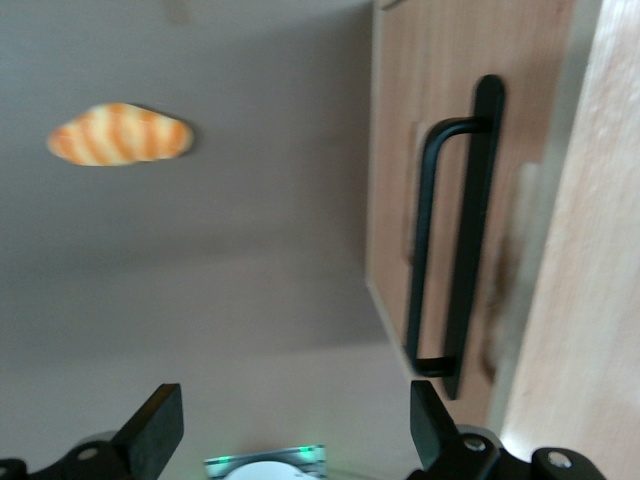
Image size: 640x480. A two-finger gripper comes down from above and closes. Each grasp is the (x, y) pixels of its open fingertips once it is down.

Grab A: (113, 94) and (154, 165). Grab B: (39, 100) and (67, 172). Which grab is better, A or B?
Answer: A

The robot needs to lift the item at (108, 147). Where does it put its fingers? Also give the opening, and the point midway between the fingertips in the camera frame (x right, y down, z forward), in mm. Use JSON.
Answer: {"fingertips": [[112, 93], [134, 170]], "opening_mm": 81, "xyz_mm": [-216, -122, 418]}

